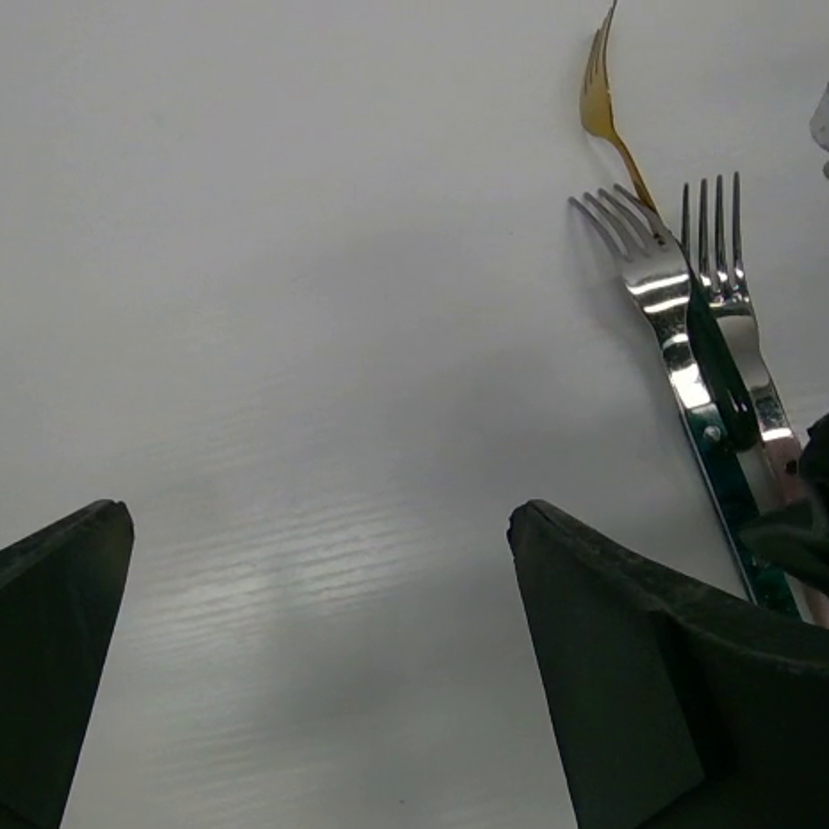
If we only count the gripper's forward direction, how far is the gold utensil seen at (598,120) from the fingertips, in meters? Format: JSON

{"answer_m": 0.198}

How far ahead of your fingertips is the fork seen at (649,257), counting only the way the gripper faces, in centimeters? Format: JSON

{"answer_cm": 14.0}

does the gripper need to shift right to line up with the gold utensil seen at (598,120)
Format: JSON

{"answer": true}

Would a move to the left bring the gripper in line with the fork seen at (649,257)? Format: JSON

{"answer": false}

